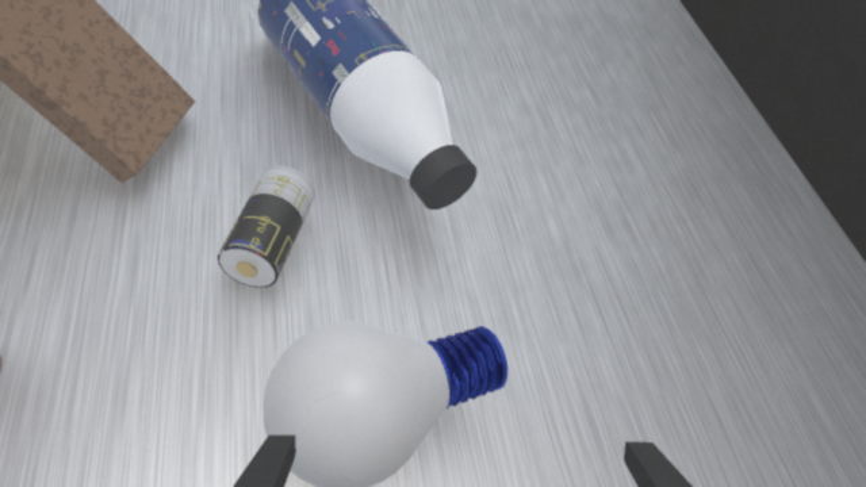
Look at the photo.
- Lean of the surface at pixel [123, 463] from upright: 90°
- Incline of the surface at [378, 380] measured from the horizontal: 16°
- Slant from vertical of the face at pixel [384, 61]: 79°
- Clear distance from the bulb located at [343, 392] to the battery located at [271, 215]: 4.0cm
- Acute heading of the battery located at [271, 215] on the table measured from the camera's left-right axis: 79°
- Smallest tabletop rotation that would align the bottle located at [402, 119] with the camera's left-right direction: 56°
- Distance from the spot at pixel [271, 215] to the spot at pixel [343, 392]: 10.0cm
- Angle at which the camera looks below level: 49°
